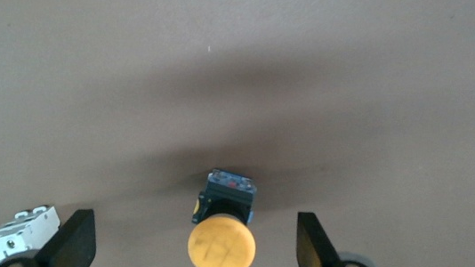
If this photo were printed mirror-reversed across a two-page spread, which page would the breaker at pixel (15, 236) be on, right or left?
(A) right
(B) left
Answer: A
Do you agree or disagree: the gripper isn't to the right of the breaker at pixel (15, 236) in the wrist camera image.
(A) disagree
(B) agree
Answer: A
